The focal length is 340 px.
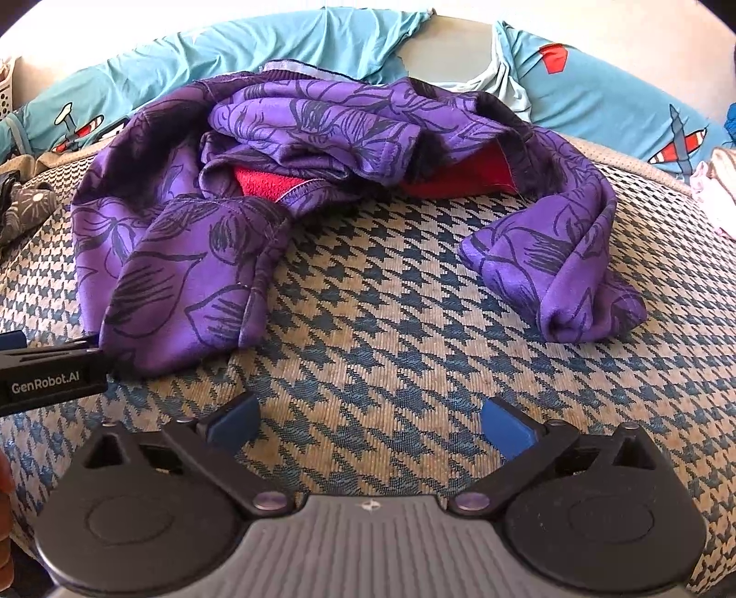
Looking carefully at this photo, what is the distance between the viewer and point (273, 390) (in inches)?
6.22

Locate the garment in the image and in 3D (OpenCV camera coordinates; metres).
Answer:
(193, 258), at (-0.098, -0.034, 0.171)

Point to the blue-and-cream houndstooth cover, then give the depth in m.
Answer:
(377, 331), 0.184 m

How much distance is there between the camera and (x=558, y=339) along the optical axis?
0.157m

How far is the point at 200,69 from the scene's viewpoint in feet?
1.195

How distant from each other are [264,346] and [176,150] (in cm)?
24.0

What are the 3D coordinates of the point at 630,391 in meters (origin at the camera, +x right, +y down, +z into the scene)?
(0.151, 0.042, 0.155)

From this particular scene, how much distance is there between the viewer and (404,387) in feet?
0.530

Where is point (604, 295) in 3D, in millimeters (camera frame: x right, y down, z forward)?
(130, -14, 158)

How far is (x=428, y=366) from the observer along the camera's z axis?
0.557 feet

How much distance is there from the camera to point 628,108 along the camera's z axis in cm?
35.5

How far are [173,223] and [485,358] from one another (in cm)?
19.9

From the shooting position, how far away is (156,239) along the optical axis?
0.557 feet

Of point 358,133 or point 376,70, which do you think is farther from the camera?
point 376,70

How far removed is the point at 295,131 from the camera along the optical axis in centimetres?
20.4

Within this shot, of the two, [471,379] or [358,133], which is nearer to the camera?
[471,379]

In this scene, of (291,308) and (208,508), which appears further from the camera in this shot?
(291,308)

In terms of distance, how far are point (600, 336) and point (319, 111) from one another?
0.223 metres

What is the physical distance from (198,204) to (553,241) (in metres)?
0.217
